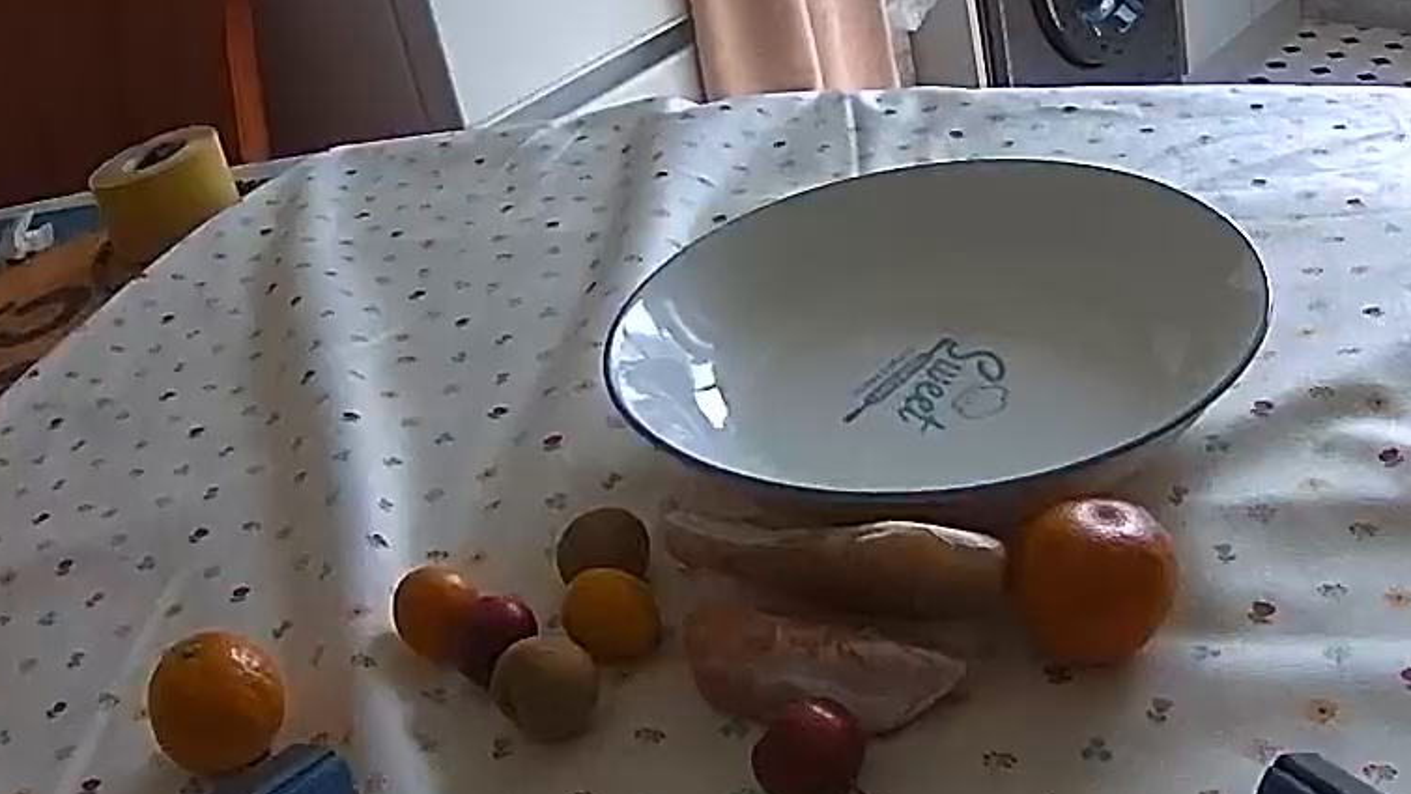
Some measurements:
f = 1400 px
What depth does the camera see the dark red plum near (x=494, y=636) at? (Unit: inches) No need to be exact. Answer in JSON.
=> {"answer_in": 15}
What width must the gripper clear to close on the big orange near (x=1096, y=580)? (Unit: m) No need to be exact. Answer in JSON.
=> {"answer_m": 0.04}
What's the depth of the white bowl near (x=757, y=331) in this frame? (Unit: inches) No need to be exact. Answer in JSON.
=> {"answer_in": 19}
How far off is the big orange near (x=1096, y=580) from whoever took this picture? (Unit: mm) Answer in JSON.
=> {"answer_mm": 326}
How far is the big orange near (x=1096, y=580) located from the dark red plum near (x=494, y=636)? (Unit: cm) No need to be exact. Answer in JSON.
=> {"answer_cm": 16}
